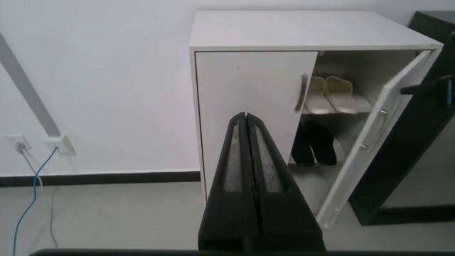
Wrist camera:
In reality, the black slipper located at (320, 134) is nine centimetres wide.
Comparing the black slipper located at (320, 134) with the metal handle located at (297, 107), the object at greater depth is the black slipper.
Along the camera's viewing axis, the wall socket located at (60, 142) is ninety-three centimetres out.
